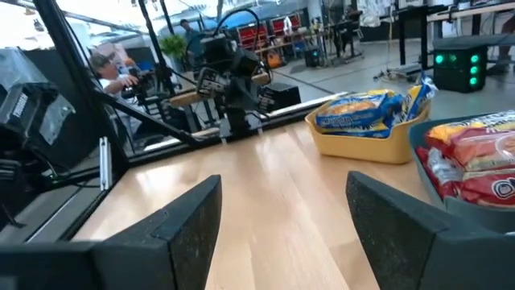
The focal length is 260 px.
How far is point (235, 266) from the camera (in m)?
0.32
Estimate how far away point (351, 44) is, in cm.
482.1
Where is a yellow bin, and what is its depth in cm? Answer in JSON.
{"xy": [389, 150], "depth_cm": 42.6}
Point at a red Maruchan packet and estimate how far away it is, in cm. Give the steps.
Location: (487, 186)
Edges: (487, 171), (487, 205)
Span in pixels = 205 - 171 = 34 px
Real span ≈ 2.9 cm
Distance = focal length * real span / span in pixels = 260 * 2.9 / 34 = 22.2 cm
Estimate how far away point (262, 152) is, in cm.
61.7
